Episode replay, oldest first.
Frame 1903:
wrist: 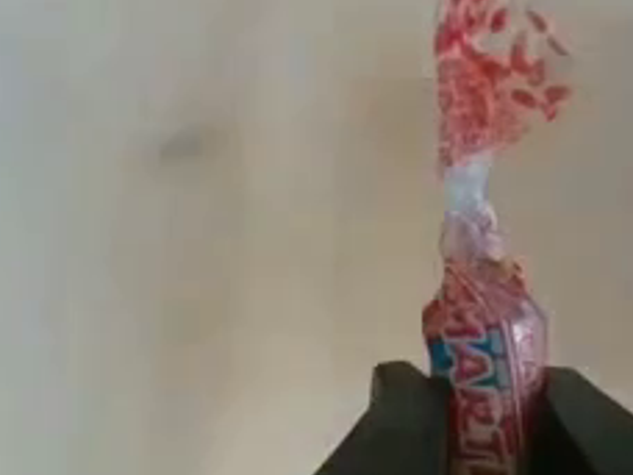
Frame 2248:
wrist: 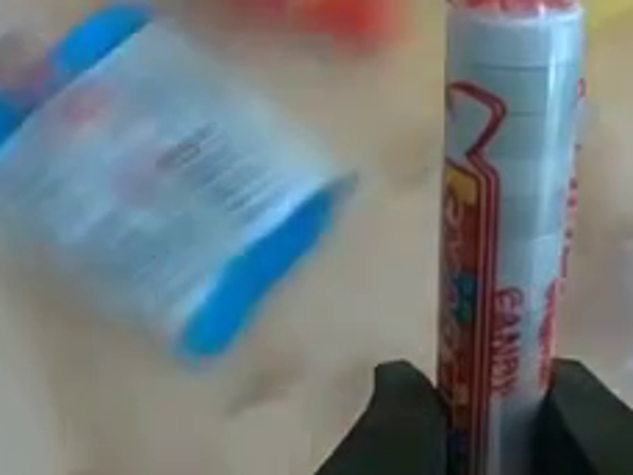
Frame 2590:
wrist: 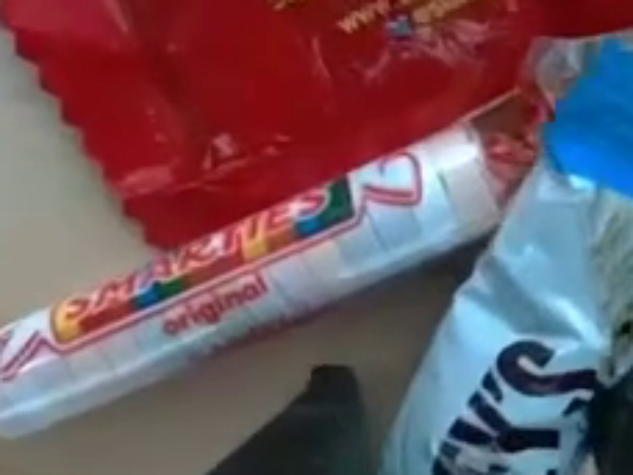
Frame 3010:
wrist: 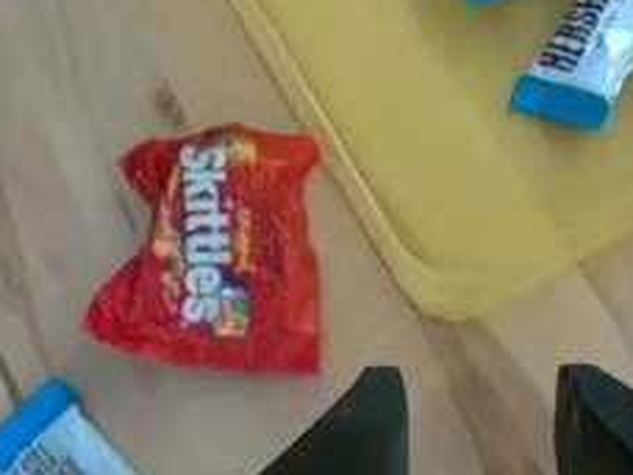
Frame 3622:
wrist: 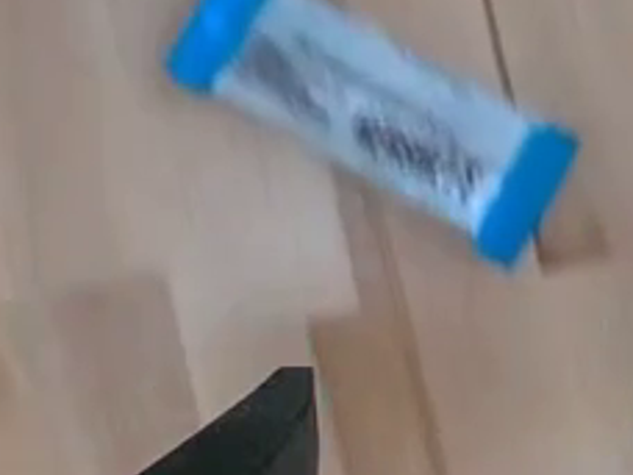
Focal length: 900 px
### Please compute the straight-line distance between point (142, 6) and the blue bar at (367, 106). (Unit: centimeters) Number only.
6.2

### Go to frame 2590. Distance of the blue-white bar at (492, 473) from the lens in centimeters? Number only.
9.1

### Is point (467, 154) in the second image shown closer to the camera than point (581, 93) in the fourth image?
Yes

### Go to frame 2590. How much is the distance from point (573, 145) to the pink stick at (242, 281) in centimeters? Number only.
3.9

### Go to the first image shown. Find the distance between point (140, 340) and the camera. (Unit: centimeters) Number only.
15.6

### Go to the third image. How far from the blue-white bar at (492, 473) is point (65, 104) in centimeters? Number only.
6.1

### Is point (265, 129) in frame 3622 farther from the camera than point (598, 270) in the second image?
No

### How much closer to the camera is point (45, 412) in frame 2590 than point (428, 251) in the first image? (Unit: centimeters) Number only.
4.2

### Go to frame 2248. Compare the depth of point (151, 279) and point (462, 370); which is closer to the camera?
point (462, 370)

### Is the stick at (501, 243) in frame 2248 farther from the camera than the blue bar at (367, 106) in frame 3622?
No

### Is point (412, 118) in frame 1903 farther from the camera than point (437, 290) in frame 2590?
Yes

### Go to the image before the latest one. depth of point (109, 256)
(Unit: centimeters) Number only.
30.0

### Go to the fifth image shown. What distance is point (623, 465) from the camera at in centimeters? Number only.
20.4

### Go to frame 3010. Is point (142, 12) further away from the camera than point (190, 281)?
Yes

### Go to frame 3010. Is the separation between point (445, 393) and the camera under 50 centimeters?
Yes

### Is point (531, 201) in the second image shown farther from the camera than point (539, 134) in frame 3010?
No

